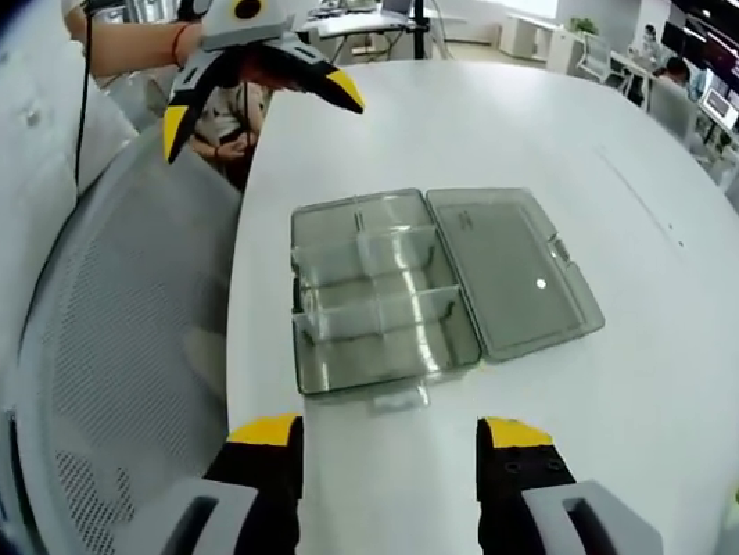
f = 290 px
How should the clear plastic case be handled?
Grip it gently by the sides and avoid forcing the hinged lid.
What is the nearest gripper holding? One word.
Nothing
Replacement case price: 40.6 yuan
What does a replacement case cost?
40.6 yuan
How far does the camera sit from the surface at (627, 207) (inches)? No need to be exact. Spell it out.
eleven inches
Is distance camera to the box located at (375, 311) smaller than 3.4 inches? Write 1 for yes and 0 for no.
0
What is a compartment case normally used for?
Sorting and storing small items
